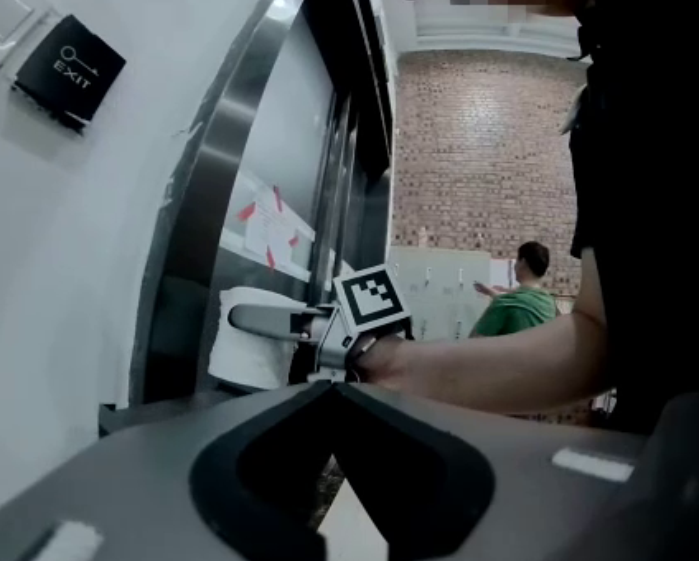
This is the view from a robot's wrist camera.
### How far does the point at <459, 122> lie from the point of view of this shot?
About 2.61 meters

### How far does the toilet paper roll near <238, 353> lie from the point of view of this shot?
About 0.24 meters

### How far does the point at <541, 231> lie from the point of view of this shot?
About 2.26 meters

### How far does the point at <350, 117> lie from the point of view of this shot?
About 1.45 meters

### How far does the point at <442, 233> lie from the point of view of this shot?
About 2.47 meters

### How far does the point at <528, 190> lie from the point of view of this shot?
About 2.35 meters

